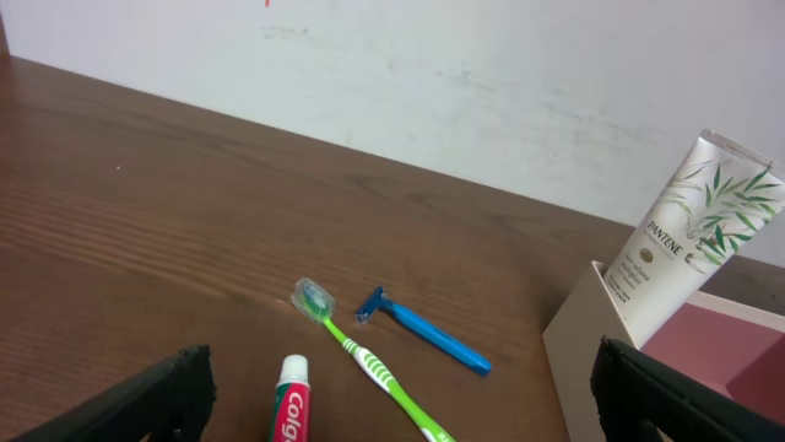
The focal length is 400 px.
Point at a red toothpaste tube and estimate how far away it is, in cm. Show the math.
Pixel: (292, 388)
Opposite edges: (276, 397), (309, 400)
Apparent span = sqrt((309 - 276)^2 + (400 - 397)^2) = 33 px
Actual span: about 1.9 cm
Distance = focal length * actual span / apparent span = 400 * 1.9 / 33 = 23.0 cm
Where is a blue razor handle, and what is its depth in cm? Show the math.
Pixel: (423, 329)
Opposite edges: (384, 303), (489, 370)
Apparent span = sqrt((489 - 384)^2 + (370 - 303)^2) = 125 px
Actual span: about 9.9 cm
Distance = focal length * actual span / apparent span = 400 * 9.9 / 125 = 31.7 cm
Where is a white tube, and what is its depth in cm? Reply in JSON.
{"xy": [720, 198], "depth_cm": 23.9}
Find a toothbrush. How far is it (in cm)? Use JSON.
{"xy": [312, 300], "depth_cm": 31.5}
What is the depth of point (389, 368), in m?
0.297
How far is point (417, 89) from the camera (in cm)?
56.2
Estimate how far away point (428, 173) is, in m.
0.615
